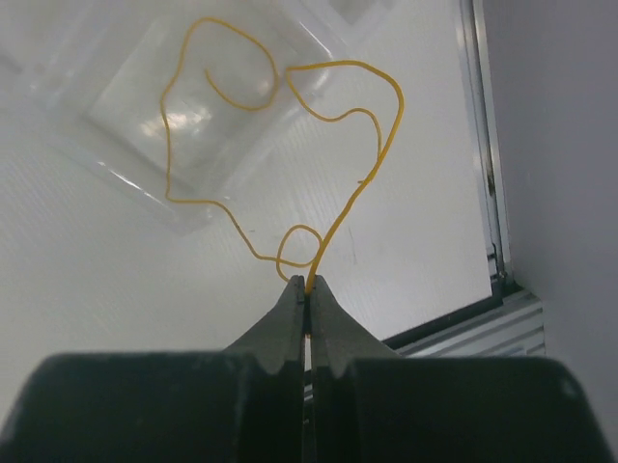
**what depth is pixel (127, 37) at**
about 26.3 cm

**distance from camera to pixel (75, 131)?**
about 27.3 cm

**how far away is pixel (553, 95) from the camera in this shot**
about 30.6 cm

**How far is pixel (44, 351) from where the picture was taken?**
about 35.2 cm

